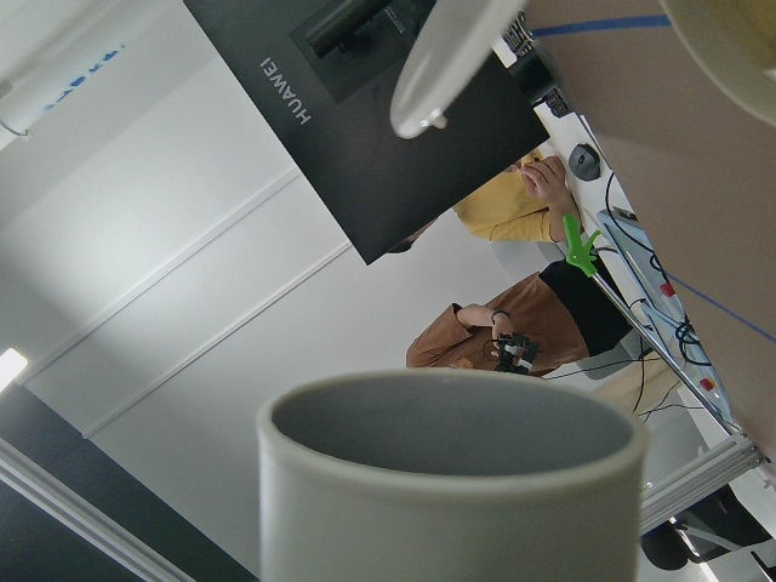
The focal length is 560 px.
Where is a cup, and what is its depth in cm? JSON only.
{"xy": [403, 475], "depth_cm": 8.8}
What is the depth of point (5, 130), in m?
1.926
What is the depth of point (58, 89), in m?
1.916
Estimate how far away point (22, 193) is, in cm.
247.6
